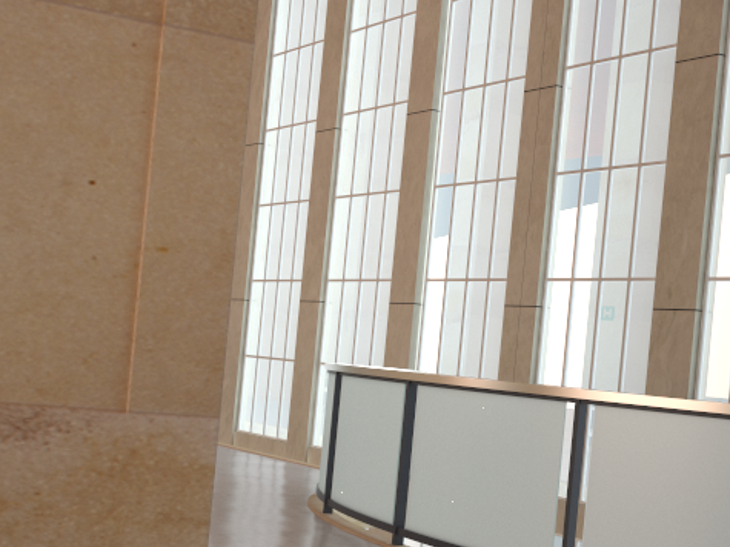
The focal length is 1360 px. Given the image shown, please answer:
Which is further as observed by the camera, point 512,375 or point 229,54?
point 512,375

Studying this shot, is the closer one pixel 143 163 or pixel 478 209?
pixel 143 163

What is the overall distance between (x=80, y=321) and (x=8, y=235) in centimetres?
59

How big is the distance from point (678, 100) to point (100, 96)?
14.0 meters

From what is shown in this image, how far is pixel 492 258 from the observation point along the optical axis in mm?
23074

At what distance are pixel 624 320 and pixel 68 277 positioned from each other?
47.0 feet

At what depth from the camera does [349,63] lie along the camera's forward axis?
27727mm

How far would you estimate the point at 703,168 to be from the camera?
1919 cm

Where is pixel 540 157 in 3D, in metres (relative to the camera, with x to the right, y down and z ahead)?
(2.76, -1.83, 22.13)

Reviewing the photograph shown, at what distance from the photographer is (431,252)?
80.7 ft

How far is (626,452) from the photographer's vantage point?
11340mm

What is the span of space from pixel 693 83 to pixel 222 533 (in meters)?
10.0

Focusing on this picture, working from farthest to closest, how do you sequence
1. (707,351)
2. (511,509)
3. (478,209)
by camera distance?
1. (478,209)
2. (707,351)
3. (511,509)

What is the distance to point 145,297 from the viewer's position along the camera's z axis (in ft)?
23.5

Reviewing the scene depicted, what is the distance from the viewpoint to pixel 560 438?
38.8ft

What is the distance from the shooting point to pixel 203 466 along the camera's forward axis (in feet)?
24.1

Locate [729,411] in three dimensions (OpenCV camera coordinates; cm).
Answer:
(279, 107, 1073)

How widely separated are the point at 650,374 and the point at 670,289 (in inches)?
48.0

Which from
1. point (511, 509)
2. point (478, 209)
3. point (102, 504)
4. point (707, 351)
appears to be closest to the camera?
point (102, 504)

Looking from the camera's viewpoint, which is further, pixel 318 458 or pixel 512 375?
pixel 318 458

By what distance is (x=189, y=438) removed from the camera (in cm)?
729

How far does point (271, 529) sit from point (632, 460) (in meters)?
4.32

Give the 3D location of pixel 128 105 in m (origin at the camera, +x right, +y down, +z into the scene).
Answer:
(-1.25, -0.89, 7.15)
